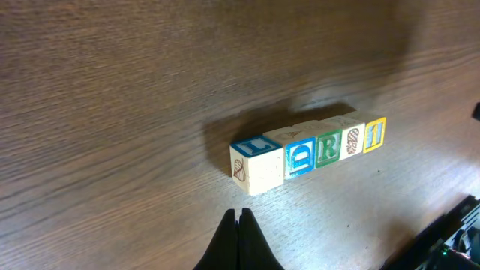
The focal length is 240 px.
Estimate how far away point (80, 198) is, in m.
0.146
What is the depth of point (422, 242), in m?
0.454
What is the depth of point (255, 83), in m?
0.183
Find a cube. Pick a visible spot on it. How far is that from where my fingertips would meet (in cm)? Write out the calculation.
Where the fingertips would meet: pixel (238, 221), depth: about 9.5 cm
Cube: pixel (256, 153), depth: about 16.9 cm
Forward = object depth - fingertip depth = 16.9 - 9.5 = 7.4 cm
Right of the fingertips: about 1.2 cm
Down from the fingertips: about -2.1 cm
Total distance = sqrt(forward^2 + right^2 + down^2) = sqrt(7.4^2 + 1.2^2 + (-2.1)^2) = 7.8 cm
